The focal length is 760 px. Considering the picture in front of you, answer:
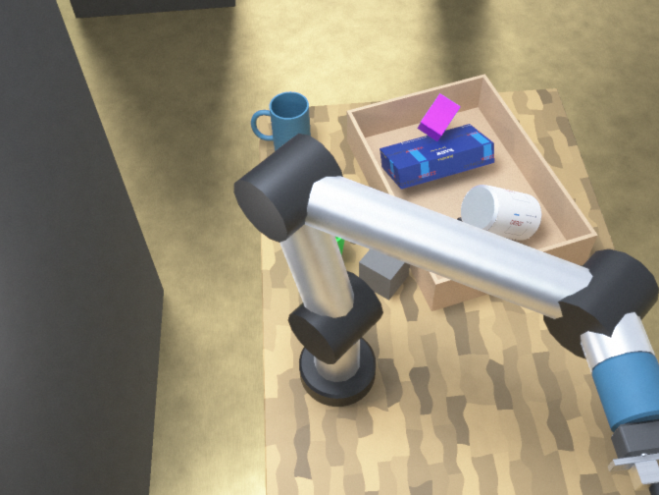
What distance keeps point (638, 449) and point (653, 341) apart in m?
1.17

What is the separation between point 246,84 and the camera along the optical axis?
2.35m

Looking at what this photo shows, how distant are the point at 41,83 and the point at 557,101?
2.958 ft

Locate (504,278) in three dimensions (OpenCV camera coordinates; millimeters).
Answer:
(183, 32, 797)

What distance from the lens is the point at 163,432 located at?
66.40 inches

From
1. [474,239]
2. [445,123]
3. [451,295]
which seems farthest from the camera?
[445,123]

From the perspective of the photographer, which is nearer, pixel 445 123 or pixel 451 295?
pixel 451 295

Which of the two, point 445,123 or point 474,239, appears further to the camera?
point 445,123

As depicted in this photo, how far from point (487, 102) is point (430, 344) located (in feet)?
1.59

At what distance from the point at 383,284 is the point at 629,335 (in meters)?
0.43

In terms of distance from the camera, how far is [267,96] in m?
2.32

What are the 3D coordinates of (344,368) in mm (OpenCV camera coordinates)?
(20, 163, 1021)

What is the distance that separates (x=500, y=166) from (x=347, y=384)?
1.657 feet

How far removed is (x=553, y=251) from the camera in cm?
113.3

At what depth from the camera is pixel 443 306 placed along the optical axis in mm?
1154

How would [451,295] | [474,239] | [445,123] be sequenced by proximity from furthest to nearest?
[445,123], [451,295], [474,239]

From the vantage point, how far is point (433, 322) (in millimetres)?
1142

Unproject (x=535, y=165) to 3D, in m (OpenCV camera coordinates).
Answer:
(0.338, -0.134, 1.250)

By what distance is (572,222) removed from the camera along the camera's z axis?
3.896 feet

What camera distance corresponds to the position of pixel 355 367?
1042mm

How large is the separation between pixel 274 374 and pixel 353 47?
1.59m

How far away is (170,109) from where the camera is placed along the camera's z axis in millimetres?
2300

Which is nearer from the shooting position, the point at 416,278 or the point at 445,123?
the point at 416,278
